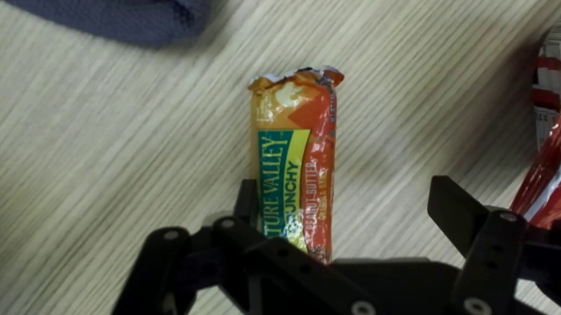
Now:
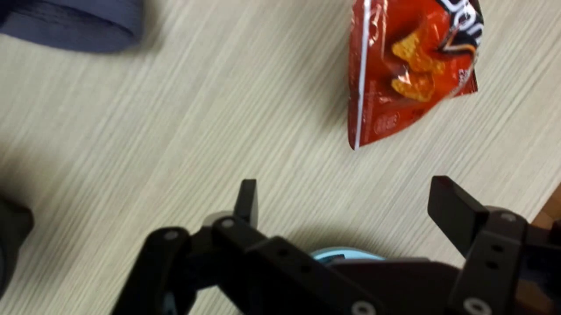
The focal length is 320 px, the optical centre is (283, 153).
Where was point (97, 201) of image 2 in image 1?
[89, 261]
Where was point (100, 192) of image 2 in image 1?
[95, 249]
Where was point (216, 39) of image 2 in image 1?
[307, 46]
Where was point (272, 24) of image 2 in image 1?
[391, 36]
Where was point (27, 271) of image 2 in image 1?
out of view
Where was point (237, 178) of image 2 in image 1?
hidden
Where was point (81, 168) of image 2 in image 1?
[73, 211]
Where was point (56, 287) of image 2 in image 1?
out of view
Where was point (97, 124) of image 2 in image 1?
[109, 148]
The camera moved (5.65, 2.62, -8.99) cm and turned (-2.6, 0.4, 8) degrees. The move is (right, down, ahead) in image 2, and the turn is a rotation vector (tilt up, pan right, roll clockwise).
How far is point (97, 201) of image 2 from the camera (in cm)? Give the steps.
Same point in image 1: (89, 261)
Lens distortion: small
Corrected for the turn = (89, 261) rotated by (2.6, -0.4, -8) degrees = (105, 271)
Parallax in y = 271 − 201 = 70 px
Pixels from centre = 271 − 153 = 118 px
Depth = (focal length × move down − pixels from centre × move ahead) / parallax = (320 × 2.62 − 118 × (-8.99)) / 70 = (838.4 − (-1060.82)) / 70 = 1899.22 / 70 = 27.1 cm
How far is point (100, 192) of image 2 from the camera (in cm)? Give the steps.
Same point in image 1: (95, 249)
Lens distortion: small
Corrected for the turn = (95, 249) rotated by (2.6, -0.4, -8) degrees = (109, 259)
Parallax in y = 259 − 192 = 67 px
Pixels from centre = 259 − 153 = 106 px
Depth = (focal length × move down − pixels from centre × move ahead) / parallax = (320 × 2.62 − 106 × (-8.99)) / 67 = (838.4 − (-952.94)) / 67 = 1791.34 / 67 = 26.7 cm
